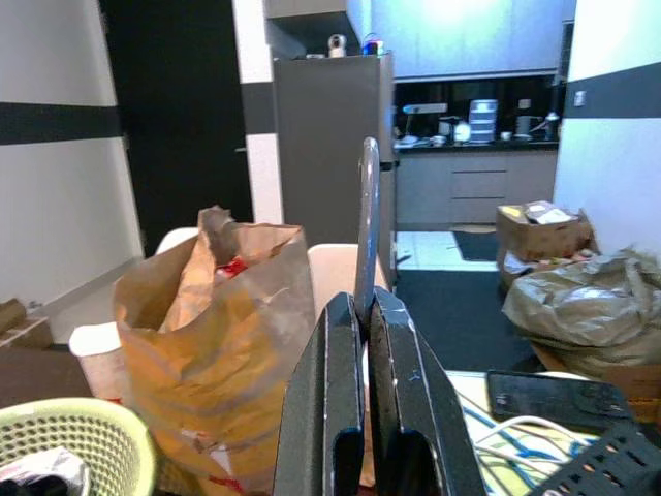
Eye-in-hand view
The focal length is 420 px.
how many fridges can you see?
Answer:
just one
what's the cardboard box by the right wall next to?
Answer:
a big plastic bag
How much depth separates pixel (155, 357) from pixel (4, 476)? Report lengths in m.
Answer:
0.08m
Estimate the true distance between the pale green basket at (73, 443) and the brown paper bag at (217, 340). Report lengths in m.
Answer:
0.28m
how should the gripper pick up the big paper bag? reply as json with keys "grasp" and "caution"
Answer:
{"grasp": "pinch the top rim and lift slowly", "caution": "the paper could tear, so keep it upright and don't yank it"}
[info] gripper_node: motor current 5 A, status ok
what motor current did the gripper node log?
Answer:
the gripper node logged a motor current of 5 A.
